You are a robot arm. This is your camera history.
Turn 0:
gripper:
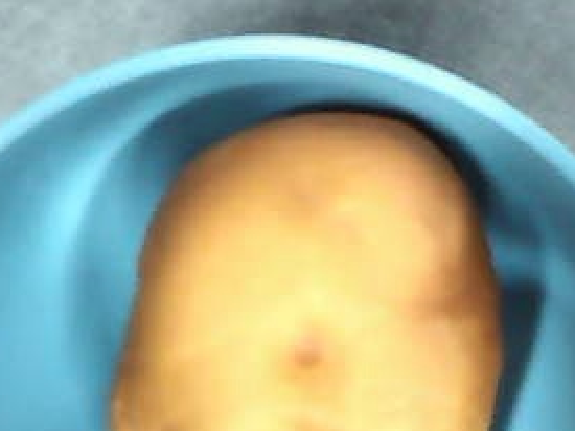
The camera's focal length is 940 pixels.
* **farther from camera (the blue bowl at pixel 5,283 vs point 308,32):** point 308,32
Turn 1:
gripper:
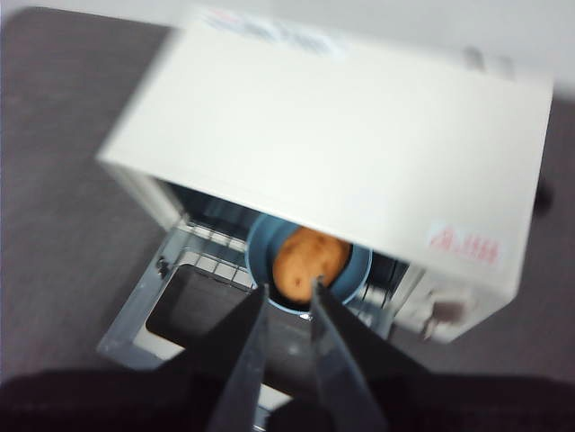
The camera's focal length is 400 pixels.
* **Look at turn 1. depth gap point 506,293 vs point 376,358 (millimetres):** 202
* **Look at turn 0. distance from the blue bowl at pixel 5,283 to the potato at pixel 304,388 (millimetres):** 57
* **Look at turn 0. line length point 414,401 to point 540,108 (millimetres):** 79
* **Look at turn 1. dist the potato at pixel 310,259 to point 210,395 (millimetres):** 304
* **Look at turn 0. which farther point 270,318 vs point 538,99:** point 538,99
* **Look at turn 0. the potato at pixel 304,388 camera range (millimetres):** 126
